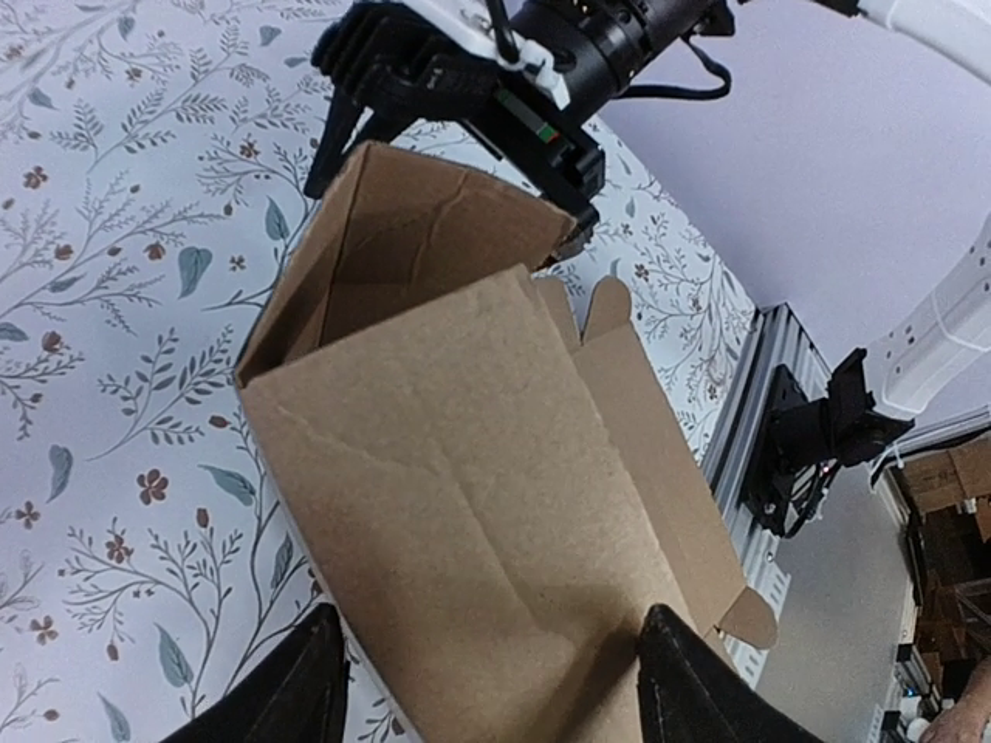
In the direction the fingers point, how far is the box seen at <493, 486> ahead of the jaws?
a. 4.1 cm b. 1.9 cm c. 8.7 cm d. 18.5 cm

b. 1.9 cm

